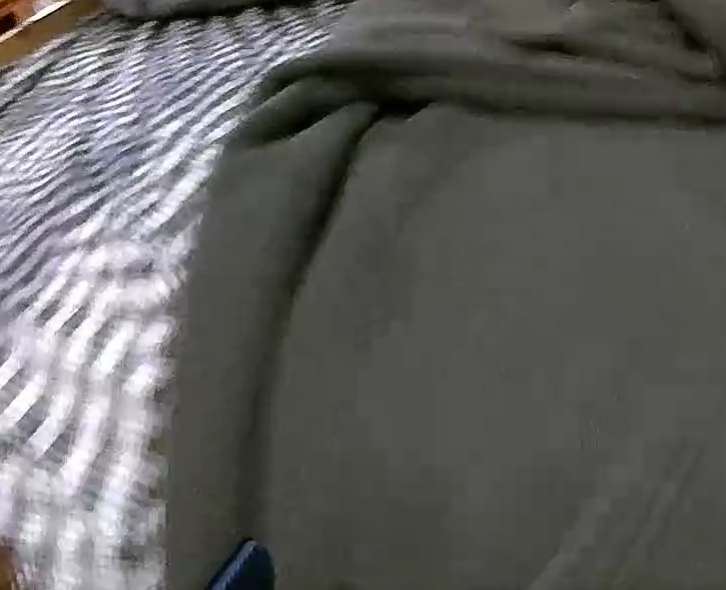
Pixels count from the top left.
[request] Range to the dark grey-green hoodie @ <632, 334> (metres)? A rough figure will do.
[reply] 0.16 metres.
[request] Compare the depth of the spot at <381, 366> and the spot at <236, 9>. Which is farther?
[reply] The spot at <236, 9>.
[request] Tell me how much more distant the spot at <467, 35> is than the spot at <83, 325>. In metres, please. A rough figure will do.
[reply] 0.05 metres.
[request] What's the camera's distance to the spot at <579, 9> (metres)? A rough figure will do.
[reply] 0.28 metres.
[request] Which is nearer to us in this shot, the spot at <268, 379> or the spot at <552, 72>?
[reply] The spot at <268, 379>.
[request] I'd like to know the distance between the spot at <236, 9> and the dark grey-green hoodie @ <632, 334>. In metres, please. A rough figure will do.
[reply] 0.50 metres.
